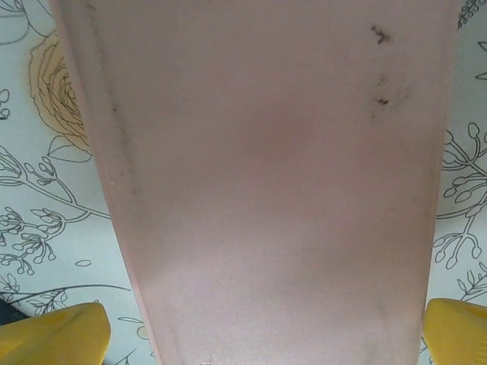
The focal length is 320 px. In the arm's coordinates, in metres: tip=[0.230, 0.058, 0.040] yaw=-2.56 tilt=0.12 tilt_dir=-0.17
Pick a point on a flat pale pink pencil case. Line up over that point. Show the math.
Flat pale pink pencil case: at (267, 162)
Where the gripper would land: (266, 312)
Offset right in the image ~ 0.001 m
Offset up in the image ~ 0.046 m
Image right, in the arm's axes = (cos(yaw), sin(yaw)) = (cos(-2.56), sin(-2.56)) = (-0.836, -0.549)
Image up, in the arm's axes = (-sin(yaw), cos(yaw)) = (0.549, -0.836)
Move = offset right * image right + offset up * image up = 0.001 * (-0.836, -0.549) + 0.046 * (0.549, -0.836) = (0.024, -0.039) m
Target = tip + move = (0.230, 0.058) + (0.024, -0.039) = (0.254, 0.019) m
Length of the move = sqrt(0.024**2 + (-0.039)**2) = 0.046 m
Lined up to begin with (within 0.02 m)? 0.046 >= 0.02, so no
